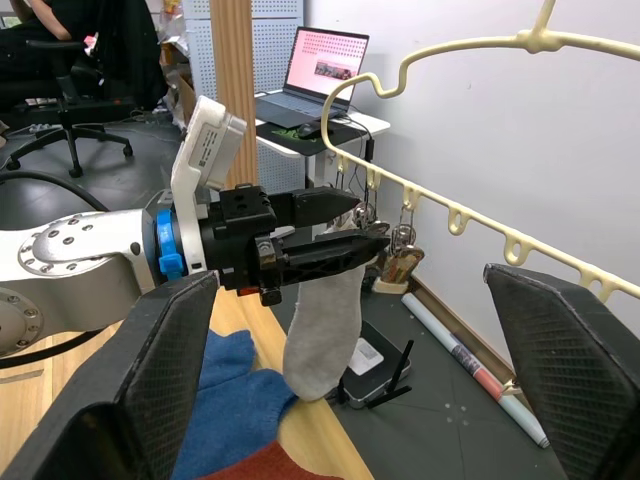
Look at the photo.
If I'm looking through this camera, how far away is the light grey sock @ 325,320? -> Depth: 29.8 cm.
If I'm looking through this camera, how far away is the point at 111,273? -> Depth: 18.8 cm.
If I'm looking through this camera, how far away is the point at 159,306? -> Depth: 7.6 cm.
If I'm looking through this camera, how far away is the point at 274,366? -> Depth: 41.6 cm.
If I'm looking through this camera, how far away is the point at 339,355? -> Depth: 33.2 cm.
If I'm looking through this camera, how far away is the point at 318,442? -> Depth: 35.2 cm.
